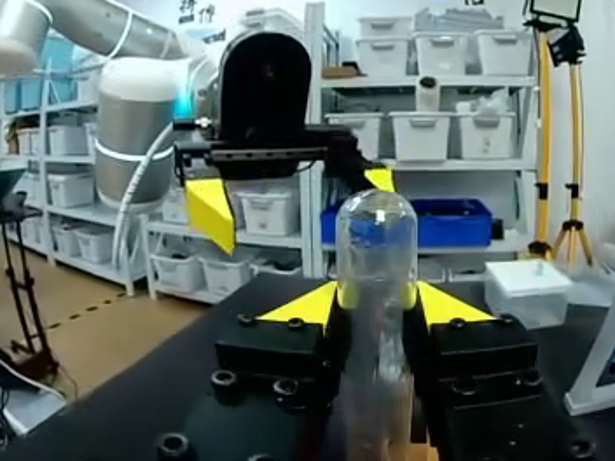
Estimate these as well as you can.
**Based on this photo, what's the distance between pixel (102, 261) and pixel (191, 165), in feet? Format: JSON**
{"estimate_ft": 9.8}

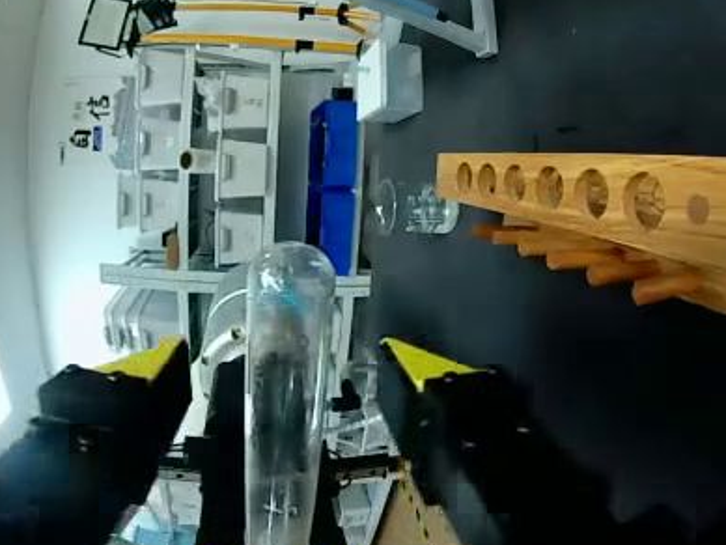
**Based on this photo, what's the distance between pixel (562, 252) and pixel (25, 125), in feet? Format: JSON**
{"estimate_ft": 9.5}

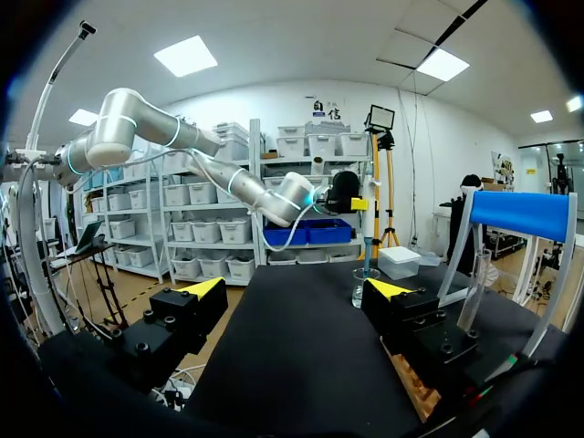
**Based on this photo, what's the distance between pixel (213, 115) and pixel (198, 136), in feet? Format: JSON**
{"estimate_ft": 7.1}

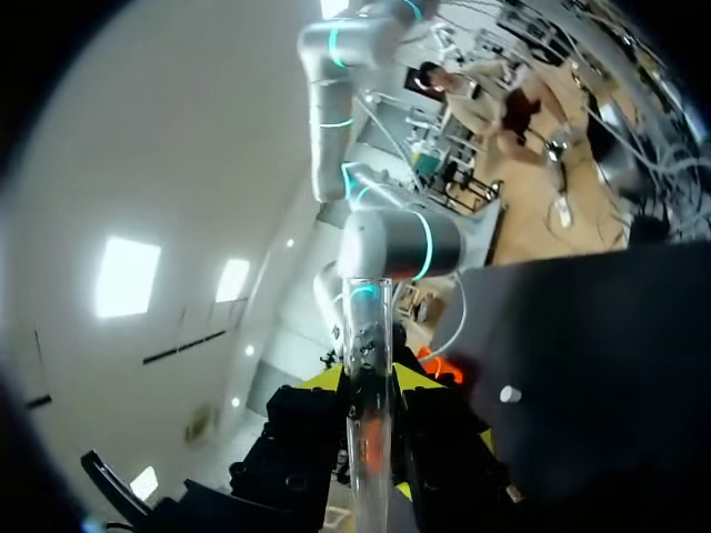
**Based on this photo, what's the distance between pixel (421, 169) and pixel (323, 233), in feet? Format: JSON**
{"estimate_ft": 10.8}

